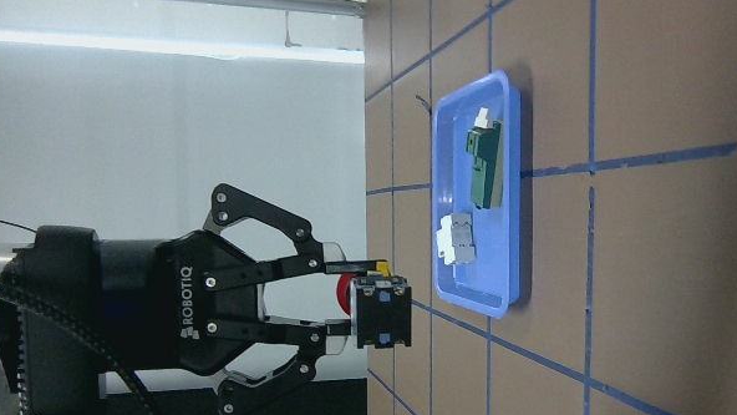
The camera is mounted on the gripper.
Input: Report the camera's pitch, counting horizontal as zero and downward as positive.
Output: 15 degrees.
